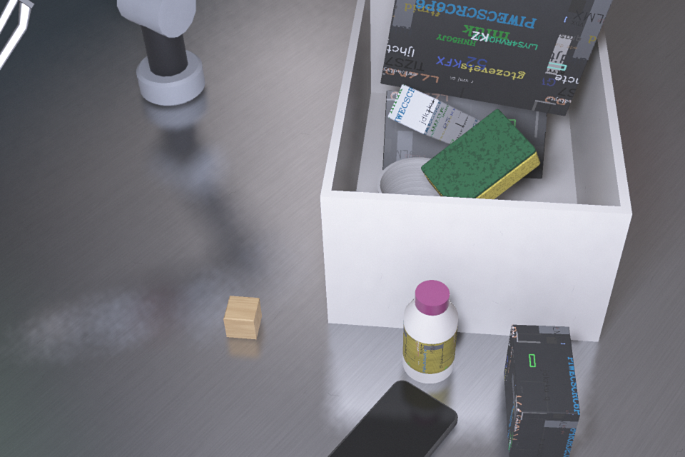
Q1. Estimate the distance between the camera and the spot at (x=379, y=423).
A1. 0.822 meters

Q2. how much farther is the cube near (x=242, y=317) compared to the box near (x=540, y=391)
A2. 0.121 meters

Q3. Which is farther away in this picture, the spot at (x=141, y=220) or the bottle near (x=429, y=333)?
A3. the spot at (x=141, y=220)

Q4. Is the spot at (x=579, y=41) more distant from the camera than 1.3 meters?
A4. no

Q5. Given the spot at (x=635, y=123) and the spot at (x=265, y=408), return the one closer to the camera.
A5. the spot at (x=265, y=408)

